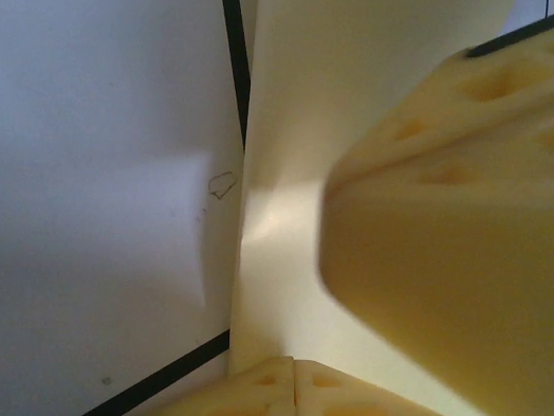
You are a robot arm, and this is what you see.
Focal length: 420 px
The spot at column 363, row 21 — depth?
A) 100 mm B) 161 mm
A
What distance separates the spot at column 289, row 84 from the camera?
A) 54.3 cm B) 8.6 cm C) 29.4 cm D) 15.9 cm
B
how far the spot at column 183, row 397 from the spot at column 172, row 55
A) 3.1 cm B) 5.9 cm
B
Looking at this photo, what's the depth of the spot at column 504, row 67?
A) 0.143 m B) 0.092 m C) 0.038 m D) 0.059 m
D
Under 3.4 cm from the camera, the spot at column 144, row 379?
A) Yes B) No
B
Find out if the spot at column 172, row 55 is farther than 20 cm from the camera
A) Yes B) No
B
